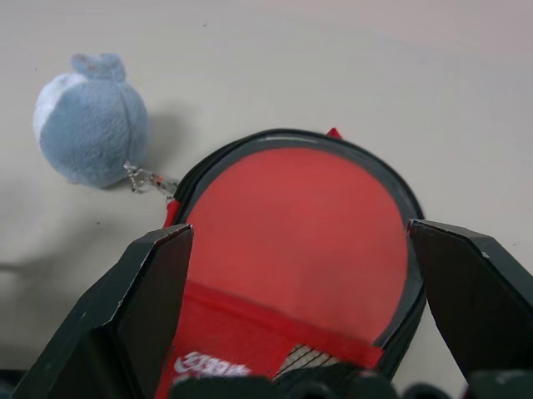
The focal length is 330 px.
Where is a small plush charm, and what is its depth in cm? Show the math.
Location: (92, 115)
Edges: (64, 74), (120, 178)
Span in pixels = √((120 - 64)² + (178 - 74)²) = 118 px
True span ≈ 7.4 cm
Depth = focal length × true span / span in pixels = 330 × 7.4 / 118 = 20.7 cm
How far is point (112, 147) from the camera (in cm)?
21.1
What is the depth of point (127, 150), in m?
0.221
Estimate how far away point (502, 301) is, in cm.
6.3
